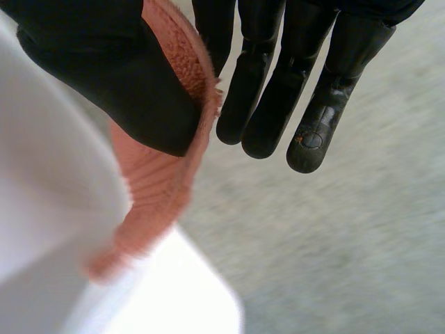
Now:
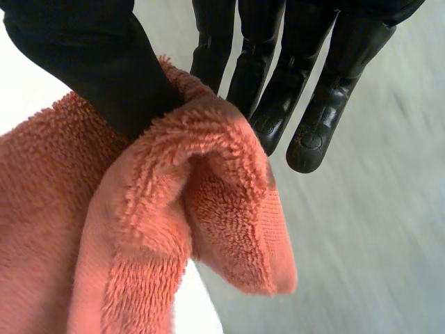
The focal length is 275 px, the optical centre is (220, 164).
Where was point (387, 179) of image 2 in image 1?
[345, 117]
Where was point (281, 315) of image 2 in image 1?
[283, 268]
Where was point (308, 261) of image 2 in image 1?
[293, 212]
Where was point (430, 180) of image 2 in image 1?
[384, 107]
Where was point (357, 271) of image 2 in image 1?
[339, 208]
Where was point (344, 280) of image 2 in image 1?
[330, 220]
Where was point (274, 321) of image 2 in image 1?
[277, 275]
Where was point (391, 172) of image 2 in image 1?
[347, 109]
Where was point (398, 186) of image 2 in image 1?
[357, 120]
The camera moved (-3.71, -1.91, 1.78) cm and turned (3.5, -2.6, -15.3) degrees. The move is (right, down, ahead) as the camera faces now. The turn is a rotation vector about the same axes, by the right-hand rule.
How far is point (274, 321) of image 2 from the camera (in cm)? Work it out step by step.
Same point in image 1: (277, 275)
Lens distortion: small
Corrected for the turn = (277, 275) rotated by (-3.5, 2.6, 15.3) degrees = (257, 309)
Shift in x = 257 - 274 = -17 px
Pixels from centre = 257 - 220 = 37 px
Depth = (focal length * move right - pixels from centre * move ahead) / shift = (275 * (-3.71) - 37 * 1.78) / (-17) = (-1020.25 - 65.86) / (-17) = -1086.11 / (-17) = 63.9 cm
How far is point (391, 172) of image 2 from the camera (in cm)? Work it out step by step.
Same point in image 1: (347, 109)
Lens distortion: small
Corrected for the turn = (347, 109) rotated by (-3.5, 2.6, 15.3) degrees = (369, 163)
Shift in x = 369 - 391 = -22 px
Pixels from centre = 369 - 220 = 149 px
Depth = (focal length * move right - pixels from centre * move ahead) / shift = (275 * (-3.71) - 149 * 1.78) / (-22) = (-1020.25 - 265.22) / (-22) = -1285.47 / (-22) = 58.4 cm
